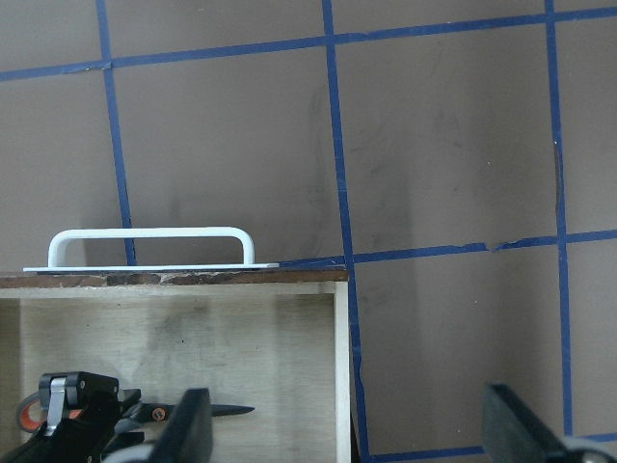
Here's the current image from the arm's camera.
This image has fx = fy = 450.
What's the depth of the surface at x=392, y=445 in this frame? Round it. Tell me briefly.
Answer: From the lens, the surface at x=392, y=445 is about 0.52m away.
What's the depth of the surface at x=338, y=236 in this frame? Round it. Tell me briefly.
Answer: From the lens, the surface at x=338, y=236 is about 0.50m away.
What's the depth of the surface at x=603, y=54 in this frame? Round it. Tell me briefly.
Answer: From the lens, the surface at x=603, y=54 is about 0.48m away.
